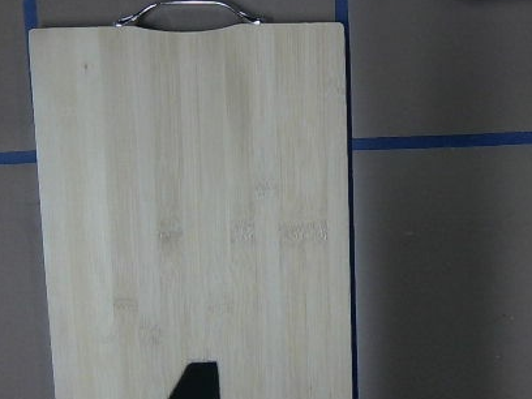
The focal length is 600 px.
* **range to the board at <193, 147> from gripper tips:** 33.8 cm
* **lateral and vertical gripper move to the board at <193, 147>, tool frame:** 13.6 cm to the left; 3.2 cm up
